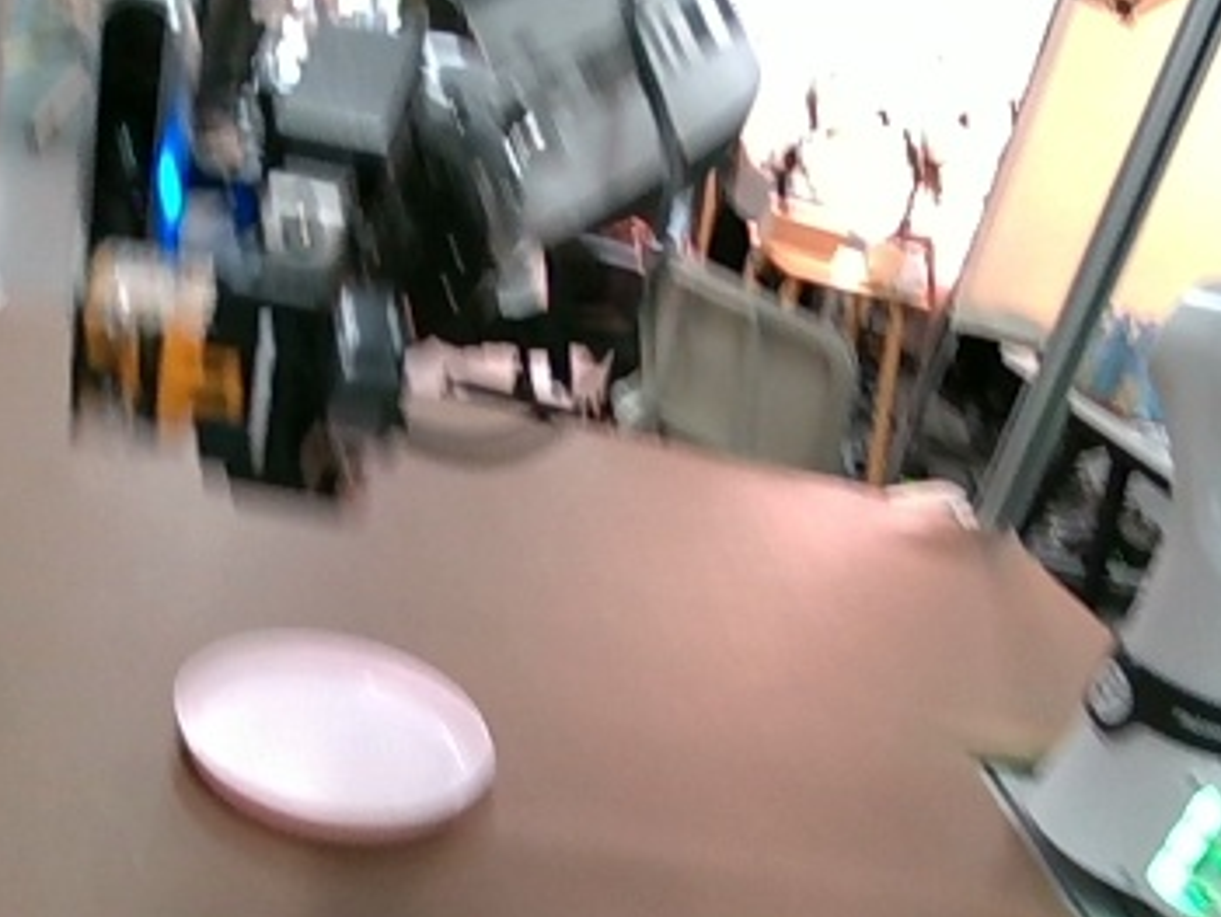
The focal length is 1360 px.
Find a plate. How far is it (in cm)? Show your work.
Location: (336, 737)
Opposite edges: (183, 737), (490, 737)
Apparent size = 490 - 183 = 307 px
Physical size ≈ 18.3 cm
Distance = focal length * physical size / apparent size = 1360 * 18.3 / 307 = 81.1 cm
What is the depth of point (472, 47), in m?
0.447
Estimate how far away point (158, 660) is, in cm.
84.9
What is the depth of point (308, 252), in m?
0.400
